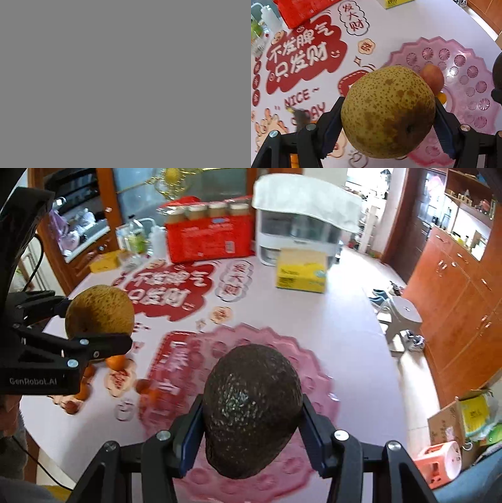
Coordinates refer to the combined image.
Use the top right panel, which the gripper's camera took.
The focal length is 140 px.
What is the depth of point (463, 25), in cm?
42.5
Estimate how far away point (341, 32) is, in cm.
42.7
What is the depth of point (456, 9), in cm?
47.3
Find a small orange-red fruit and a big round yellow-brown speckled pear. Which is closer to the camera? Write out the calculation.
Small orange-red fruit: at (433, 76), depth ≈ 26.4 cm
Big round yellow-brown speckled pear: at (388, 112), depth ≈ 7.0 cm
Compare the depths: 7.0 < 26.4
Closer: big round yellow-brown speckled pear
